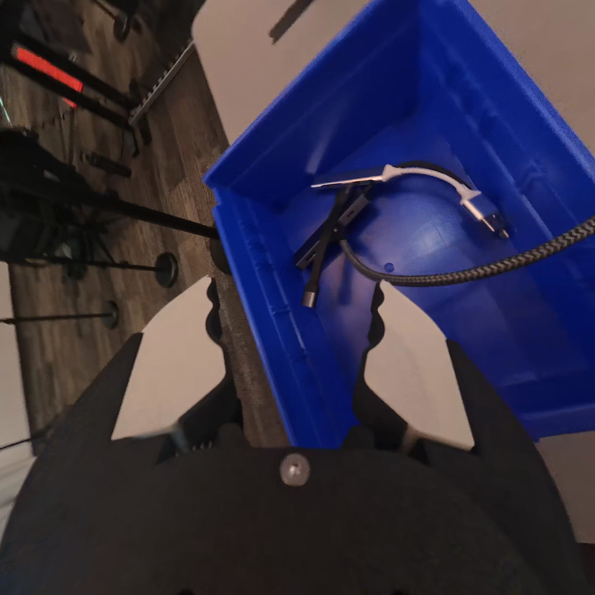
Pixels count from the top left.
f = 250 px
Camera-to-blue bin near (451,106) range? around 19.0 cm
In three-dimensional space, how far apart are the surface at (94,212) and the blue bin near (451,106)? around 255.1 cm
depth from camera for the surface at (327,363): around 25.8 cm
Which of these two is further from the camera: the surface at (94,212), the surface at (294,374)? the surface at (94,212)
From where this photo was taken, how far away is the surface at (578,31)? around 18.5 cm
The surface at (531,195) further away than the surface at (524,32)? no
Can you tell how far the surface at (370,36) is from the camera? around 17.6 cm
